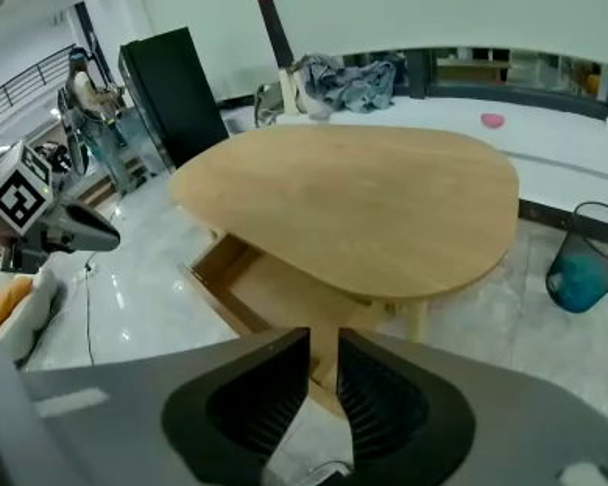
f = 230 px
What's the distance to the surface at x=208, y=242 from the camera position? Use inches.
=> 47.2in
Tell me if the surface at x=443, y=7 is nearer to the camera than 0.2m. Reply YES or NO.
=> NO
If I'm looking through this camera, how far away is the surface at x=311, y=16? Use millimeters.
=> 870mm
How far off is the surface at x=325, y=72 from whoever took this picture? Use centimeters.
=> 82.5cm
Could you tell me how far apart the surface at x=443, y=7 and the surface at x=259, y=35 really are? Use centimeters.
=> 107.5cm
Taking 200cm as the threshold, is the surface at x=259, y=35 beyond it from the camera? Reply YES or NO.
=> NO
